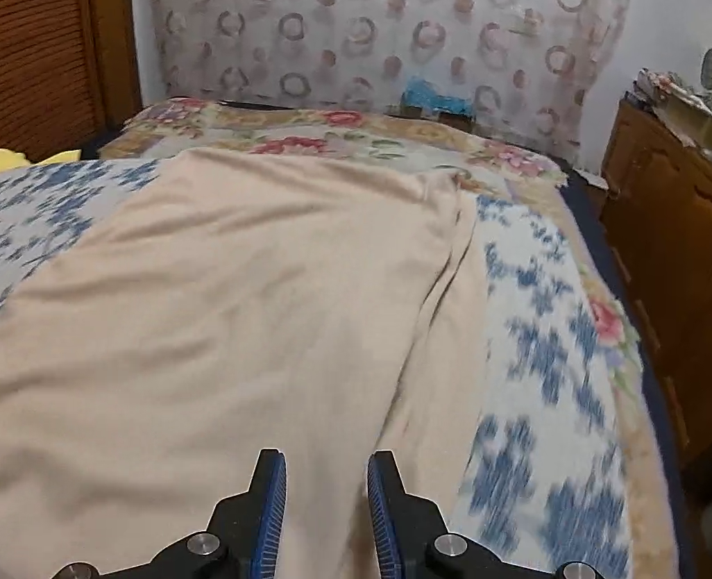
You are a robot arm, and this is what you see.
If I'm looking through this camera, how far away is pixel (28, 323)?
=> 18.0 cm, roughly.
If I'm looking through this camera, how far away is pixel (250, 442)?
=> 14.5 cm, roughly.
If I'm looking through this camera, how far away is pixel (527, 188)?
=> 122.2 cm, roughly.
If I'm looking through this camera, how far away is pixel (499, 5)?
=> 162.7 cm, roughly.
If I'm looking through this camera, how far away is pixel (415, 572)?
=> 6.5 cm, roughly.
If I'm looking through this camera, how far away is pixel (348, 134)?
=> 136.3 cm, roughly.
